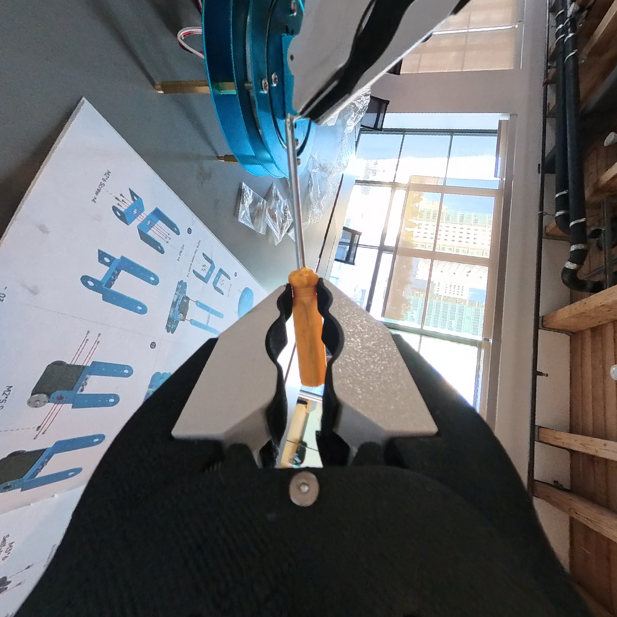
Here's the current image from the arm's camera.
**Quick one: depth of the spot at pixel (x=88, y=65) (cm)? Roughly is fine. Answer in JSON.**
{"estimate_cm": 13}

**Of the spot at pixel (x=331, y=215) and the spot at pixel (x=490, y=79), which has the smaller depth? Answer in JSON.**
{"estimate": "spot at pixel (x=331, y=215)"}

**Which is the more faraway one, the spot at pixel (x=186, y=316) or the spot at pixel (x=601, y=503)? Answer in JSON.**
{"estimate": "spot at pixel (x=601, y=503)"}

